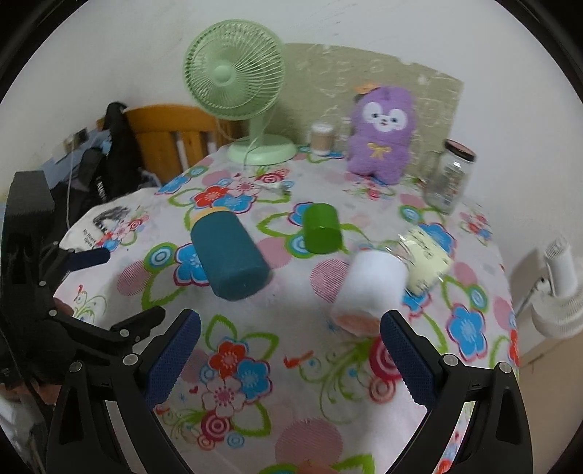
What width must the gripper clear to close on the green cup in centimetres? 4.5
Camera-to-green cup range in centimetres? 26.9
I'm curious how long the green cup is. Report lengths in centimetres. 6.6
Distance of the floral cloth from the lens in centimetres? 17.9
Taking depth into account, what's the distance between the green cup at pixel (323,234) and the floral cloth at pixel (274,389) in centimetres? 18.1
